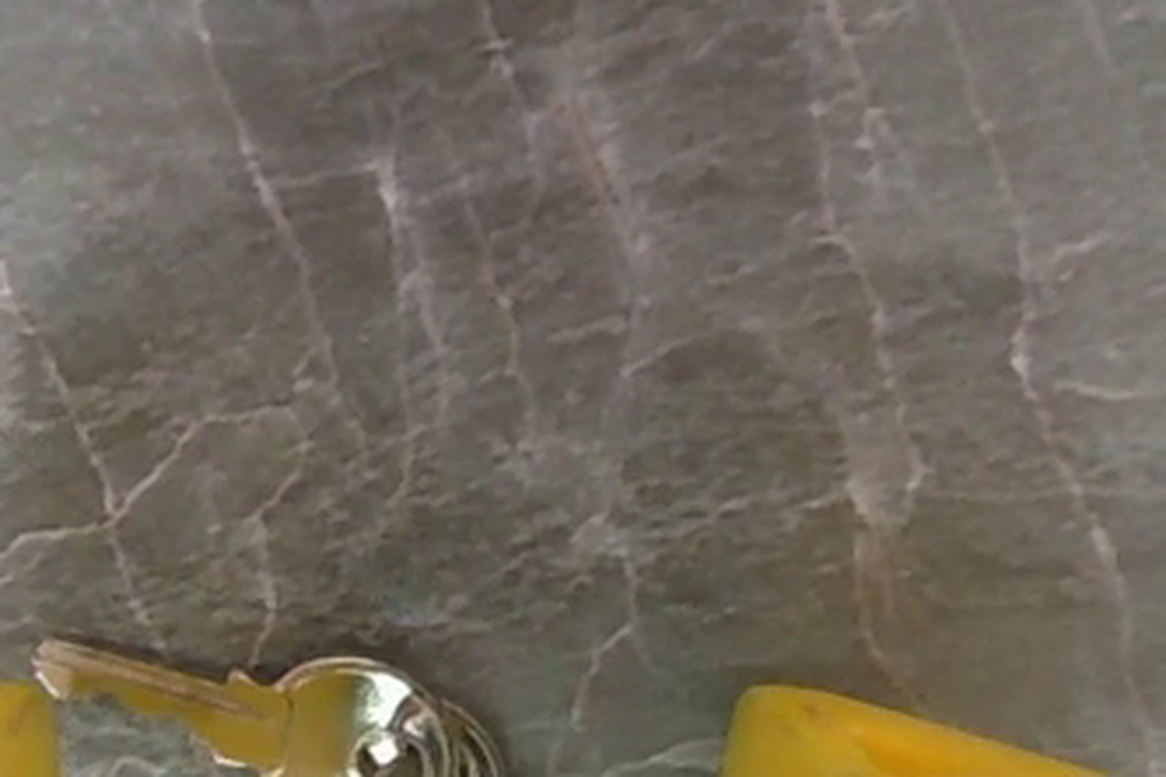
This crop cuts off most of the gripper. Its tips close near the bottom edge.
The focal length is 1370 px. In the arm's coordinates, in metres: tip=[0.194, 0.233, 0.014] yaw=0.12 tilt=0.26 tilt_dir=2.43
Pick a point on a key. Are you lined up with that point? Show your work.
Key: at (176, 694)
Spot straight below the gripper: (399, 742)
Gap right in the image ≈ -0.016 m
Gap up in the image ≈ 0.002 m
Image right, in the arm's axes = (cos(yaw), sin(yaw)) = (cos(0.12), sin(0.12)) = (0.993, 0.120)
Image up, in the arm's axes = (-sin(yaw), cos(yaw)) = (-0.120, 0.993)
Move = gap right · image right + gap up · image up = -0.016 · (0.993, 0.120) + 0.002 · (-0.120, 0.993) = (-0.016, 0.000) m
Goal = tip + move = (0.194, 0.233) + (-0.016, 0.000) = (0.178, 0.233) m
Distance to move = √((-0.016)² + 0.000²) = 0.016 m
Lined up (within 0.02 m)? 0.016 < 0.02, so yes
